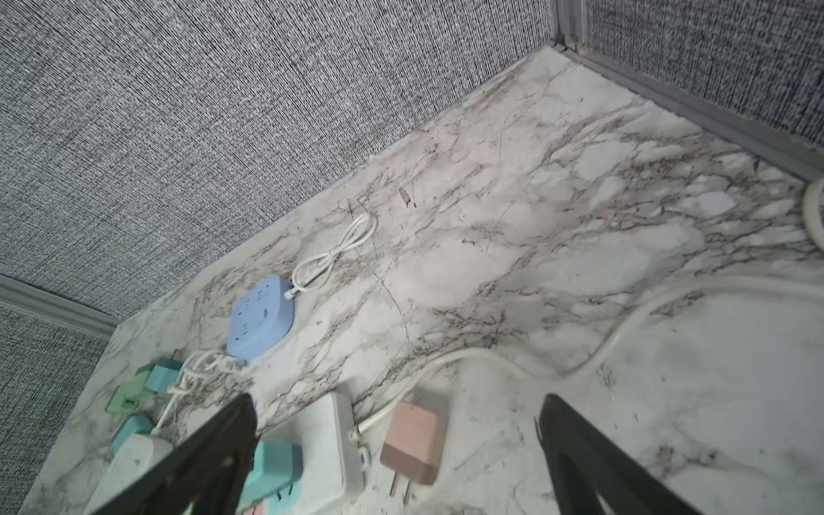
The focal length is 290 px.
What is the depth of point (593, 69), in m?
0.40
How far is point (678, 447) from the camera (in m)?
0.17
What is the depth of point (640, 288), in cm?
22.9
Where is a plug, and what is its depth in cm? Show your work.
Pixel: (416, 437)
Edges: (382, 446), (439, 464)
Apparent size = sqrt((439 - 382)^2 + (464 - 446)^2) = 60 px
Actual size ≈ 4.7 cm
Depth = focal length * actual size / apparent size = 290 * 4.7 / 60 = 22.7 cm
